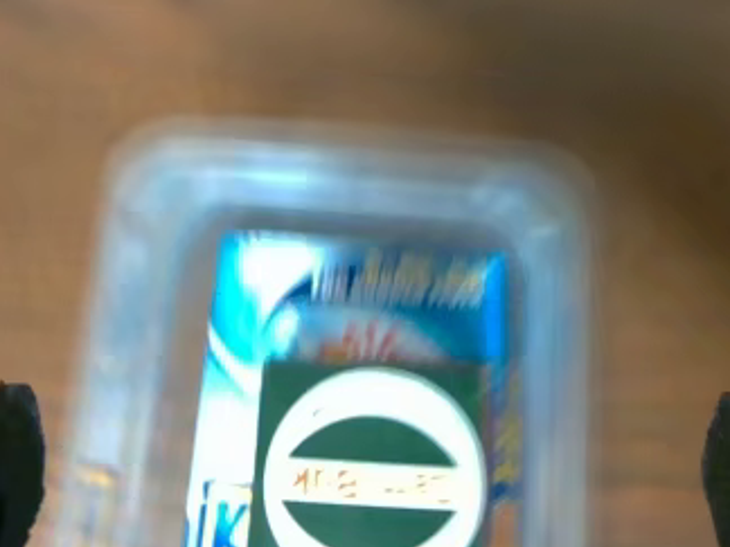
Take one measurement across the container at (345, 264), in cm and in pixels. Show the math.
Real size: about 20.1 cm
Edge pixels: (81, 354), (586, 358)
Apparent size = sqrt((586 - 81)^2 + (358 - 354)^2) = 505 px
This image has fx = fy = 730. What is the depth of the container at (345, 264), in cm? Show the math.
Distance = focal length * real size / apparent size = 730 * 20.1 / 505 = 29.1 cm
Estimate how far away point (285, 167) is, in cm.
30.7
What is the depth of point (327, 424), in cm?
19.7
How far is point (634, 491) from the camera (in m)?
0.273
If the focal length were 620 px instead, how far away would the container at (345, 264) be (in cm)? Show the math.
Distance = focal length * real size / apparent size = 620 * 20.1 / 505 = 24.7 cm
